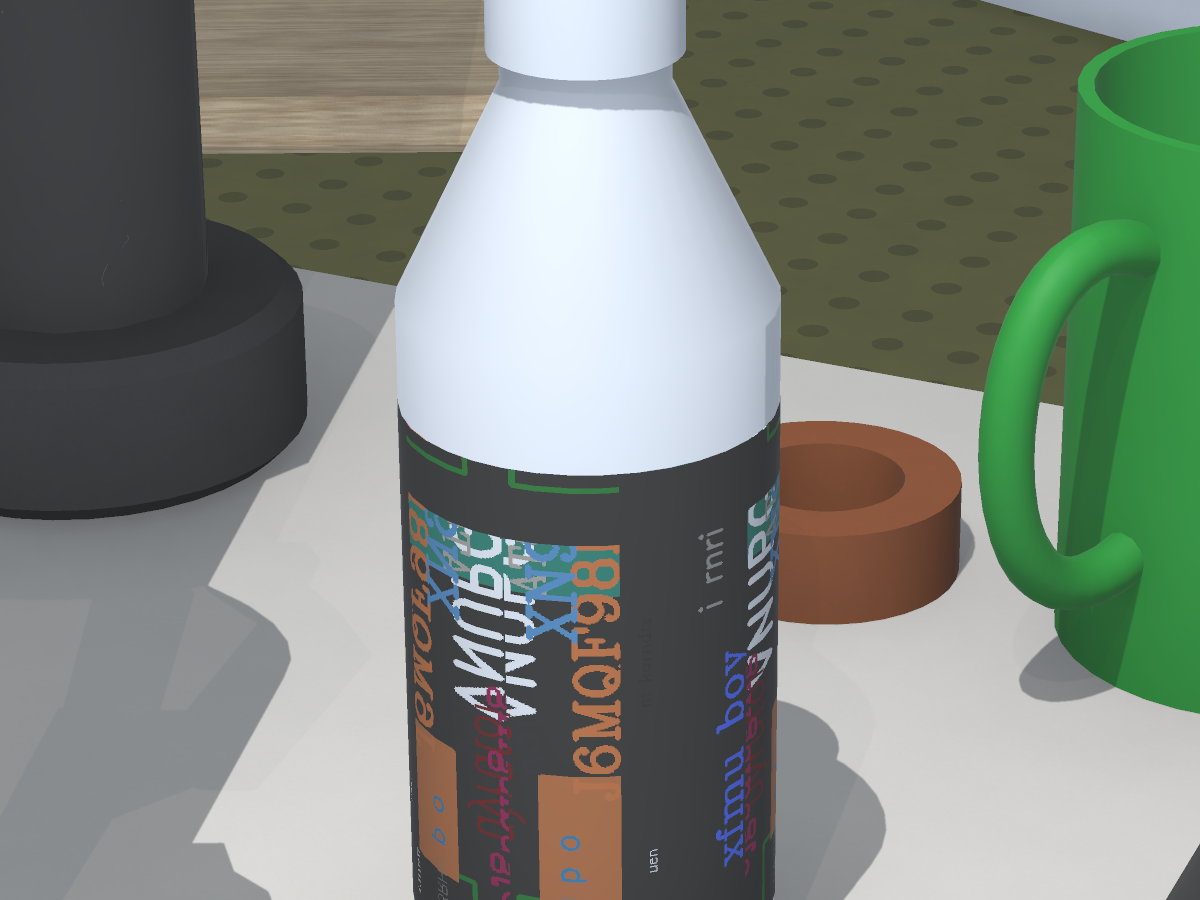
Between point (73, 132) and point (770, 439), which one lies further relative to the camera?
point (73, 132)

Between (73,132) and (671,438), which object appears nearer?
(671,438)

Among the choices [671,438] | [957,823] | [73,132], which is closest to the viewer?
[671,438]

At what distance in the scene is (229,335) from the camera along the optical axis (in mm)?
806

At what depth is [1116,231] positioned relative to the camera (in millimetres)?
689

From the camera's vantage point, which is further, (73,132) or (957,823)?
(73,132)

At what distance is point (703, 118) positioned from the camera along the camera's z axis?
10.767ft

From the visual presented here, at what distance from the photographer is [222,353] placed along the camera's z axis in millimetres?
803

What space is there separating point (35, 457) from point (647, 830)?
0.233 m

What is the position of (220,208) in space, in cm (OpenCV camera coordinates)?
(-30.0, -19.1, 310.0)

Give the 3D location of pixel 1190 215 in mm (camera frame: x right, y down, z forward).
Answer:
(104, -41, 689)

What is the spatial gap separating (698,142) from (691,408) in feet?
0.132

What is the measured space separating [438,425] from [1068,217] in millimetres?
2516

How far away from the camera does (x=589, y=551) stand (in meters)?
0.585

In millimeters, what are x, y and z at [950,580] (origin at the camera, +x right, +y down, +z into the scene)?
(69, 26, 774)

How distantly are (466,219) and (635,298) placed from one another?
0.095ft

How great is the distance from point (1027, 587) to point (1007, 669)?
0.134ft

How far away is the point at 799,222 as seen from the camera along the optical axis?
3062mm

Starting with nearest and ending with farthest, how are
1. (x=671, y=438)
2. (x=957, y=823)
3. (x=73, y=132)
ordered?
(x=671, y=438)
(x=957, y=823)
(x=73, y=132)

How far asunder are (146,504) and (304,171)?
7.828 ft

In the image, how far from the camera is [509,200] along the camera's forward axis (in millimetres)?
576

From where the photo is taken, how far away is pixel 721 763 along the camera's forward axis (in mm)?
609

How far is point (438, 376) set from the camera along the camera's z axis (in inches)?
23.00
